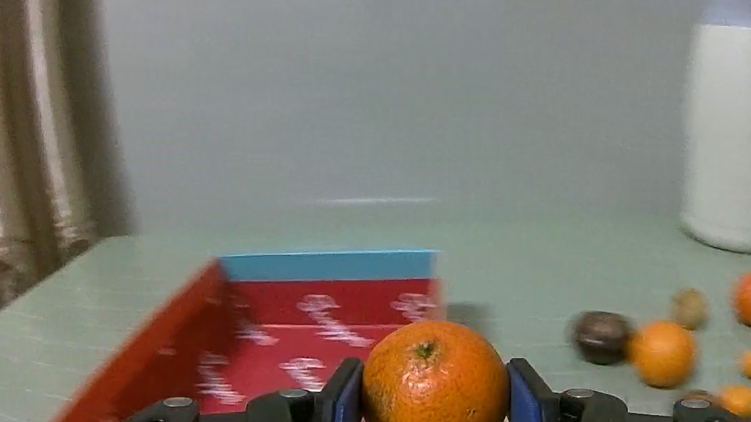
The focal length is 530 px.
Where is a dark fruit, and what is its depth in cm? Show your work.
Location: (598, 334)
Edges: (592, 362), (607, 312)
Apparent size = √((607 − 592)² + (362 − 312)²) = 52 px
Real size ≈ 3.1 cm
Depth = focal length × real size ÷ apparent size = 530 × 3.1 ÷ 52 = 31.6 cm
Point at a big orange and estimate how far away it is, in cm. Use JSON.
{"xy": [434, 381], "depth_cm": 12.0}
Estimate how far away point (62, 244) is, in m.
0.590
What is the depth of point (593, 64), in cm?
50.6
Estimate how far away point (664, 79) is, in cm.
49.8
